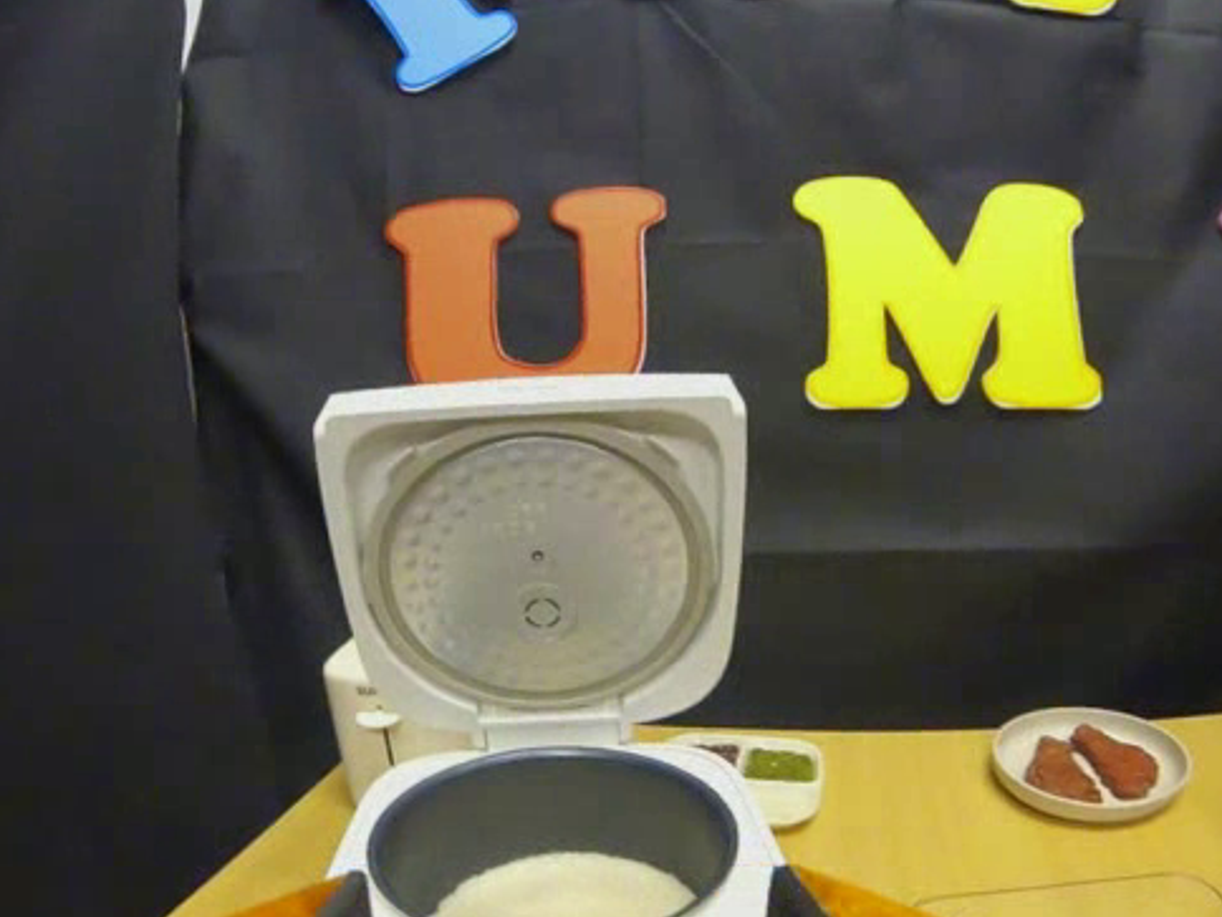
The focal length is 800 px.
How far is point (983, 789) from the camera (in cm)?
62.1
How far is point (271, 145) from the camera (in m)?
0.806
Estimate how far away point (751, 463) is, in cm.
84.6
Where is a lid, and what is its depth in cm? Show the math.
Position in the image: (536, 493)
Opposite edges: (338, 566), (739, 554)
Apparent span = √((739 - 338)² + (566 - 554)²) = 401 px
Actual span ≈ 22.1 cm
Distance = focal length · actual span / apparent span = 800 · 22.1 / 401 = 44.1 cm
